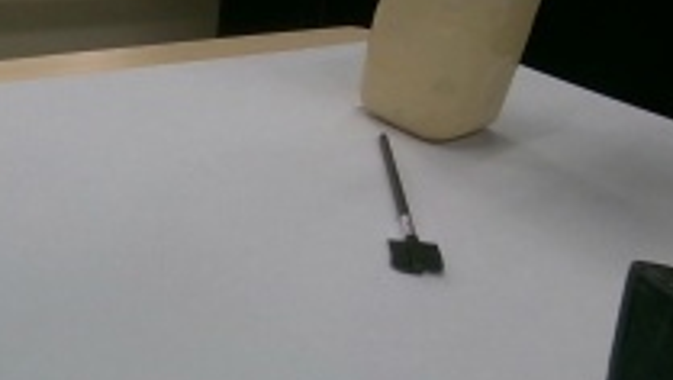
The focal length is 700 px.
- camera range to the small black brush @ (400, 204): 40 cm
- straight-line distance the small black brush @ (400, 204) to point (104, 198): 16 cm
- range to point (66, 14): 161 cm
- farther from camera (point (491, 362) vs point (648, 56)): point (648, 56)
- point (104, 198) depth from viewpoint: 34 cm
